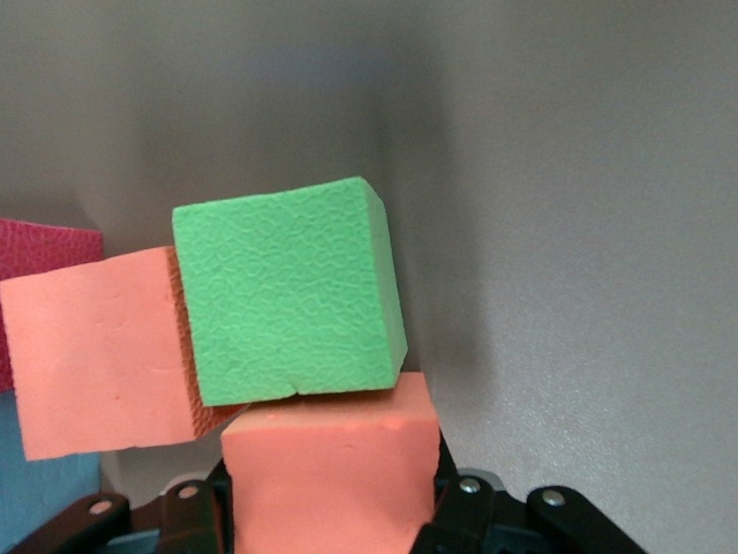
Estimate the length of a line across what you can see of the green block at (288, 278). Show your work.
Physical span ≈ 5.5 cm
Opposite edges: (274, 194), (307, 392)
Apparent span = √((307 - 274)² + (392 - 194)²) = 201 px
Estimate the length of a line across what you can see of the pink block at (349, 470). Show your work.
Physical span ≈ 5.7 cm
Opposite edges: (233, 485), (437, 459)
Apparent span = √((437 - 233)² + (485 - 459)²) = 206 px
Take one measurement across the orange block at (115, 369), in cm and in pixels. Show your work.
Physical span ≈ 5.5 cm
Opposite edges: (93, 264), (132, 445)
Apparent span = √((132 - 93)² + (445 - 264)²) = 185 px
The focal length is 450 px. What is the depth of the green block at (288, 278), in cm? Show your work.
Distance from the camera = focal length · physical span / apparent span = 450 · 5.5 / 201 = 12.3 cm
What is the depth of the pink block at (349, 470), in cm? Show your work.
Distance from the camera = focal length · physical span / apparent span = 450 · 5.7 / 206 = 12.5 cm
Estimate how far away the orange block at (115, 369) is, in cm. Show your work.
Distance from the camera = focal length · physical span / apparent span = 450 · 5.5 / 185 = 13.4 cm
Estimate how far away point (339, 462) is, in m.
0.12
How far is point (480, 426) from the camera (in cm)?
17.8
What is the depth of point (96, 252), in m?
0.19
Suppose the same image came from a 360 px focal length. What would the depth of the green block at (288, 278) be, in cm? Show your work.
Distance from the camera = focal length · physical span / apparent span = 360 · 5.5 / 201 = 9.9 cm
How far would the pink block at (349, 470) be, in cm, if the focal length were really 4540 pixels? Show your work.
Distance from the camera = focal length · physical span / apparent span = 4540 · 5.7 / 206 = 125.6 cm
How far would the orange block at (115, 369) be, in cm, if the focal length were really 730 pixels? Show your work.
Distance from the camera = focal length · physical span / apparent span = 730 · 5.5 / 185 = 21.7 cm
